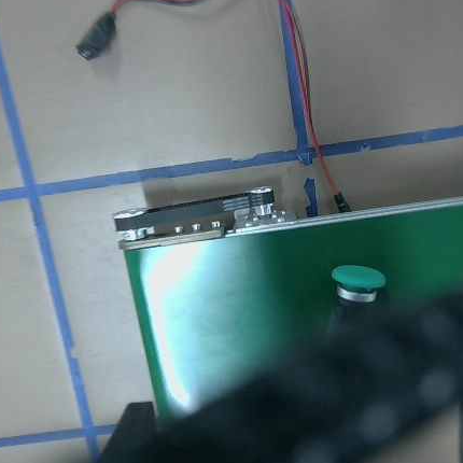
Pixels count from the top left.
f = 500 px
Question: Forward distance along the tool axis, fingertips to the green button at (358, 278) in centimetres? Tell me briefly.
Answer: 21.6 centimetres.

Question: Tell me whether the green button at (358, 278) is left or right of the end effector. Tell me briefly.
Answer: Looks like right.

